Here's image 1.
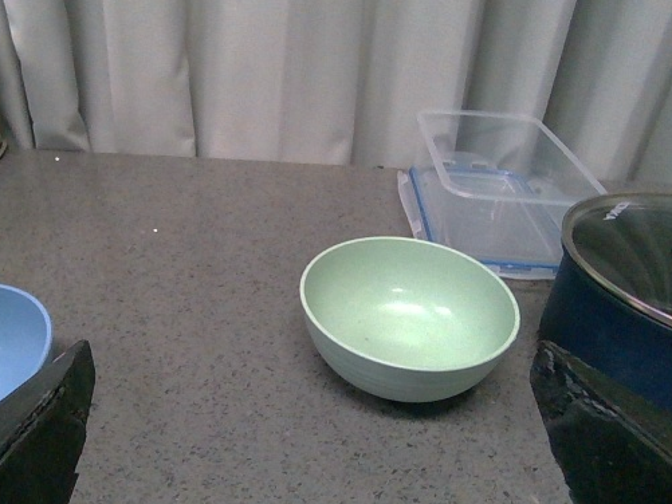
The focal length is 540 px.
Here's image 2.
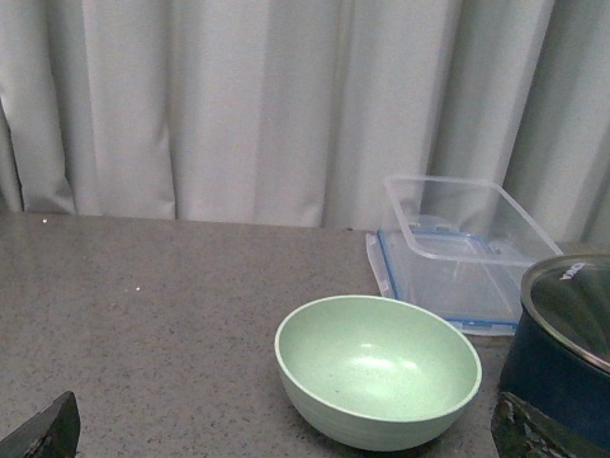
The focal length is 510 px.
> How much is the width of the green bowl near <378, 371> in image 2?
The green bowl near <378, 371> in image 2: about 12.7 cm.
